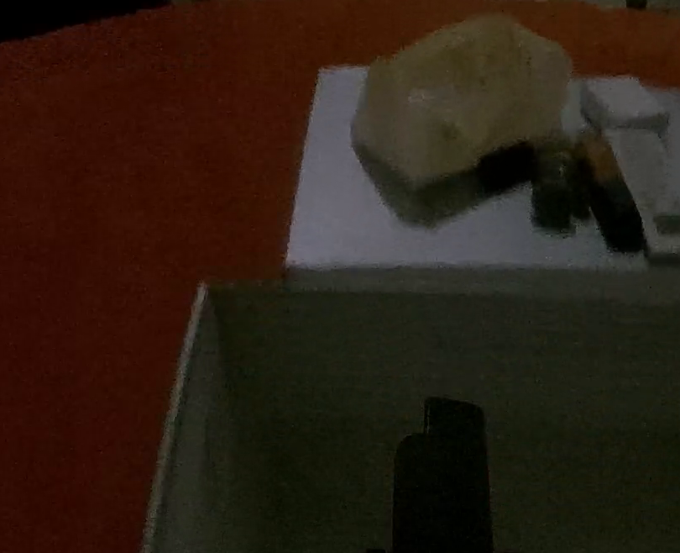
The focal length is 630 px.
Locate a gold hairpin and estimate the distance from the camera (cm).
No gold hairpin in view, so I can't say.
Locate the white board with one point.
(335,206)
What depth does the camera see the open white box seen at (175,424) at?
Maybe 22.9 centimeters.
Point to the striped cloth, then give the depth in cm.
I'd need a view that shows the striped cloth, and this one doesn't.
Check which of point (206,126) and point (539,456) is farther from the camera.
Point (206,126) is the farther one.
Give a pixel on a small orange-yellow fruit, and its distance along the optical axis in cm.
I don't see the small orange-yellow fruit anywhere in the frame.
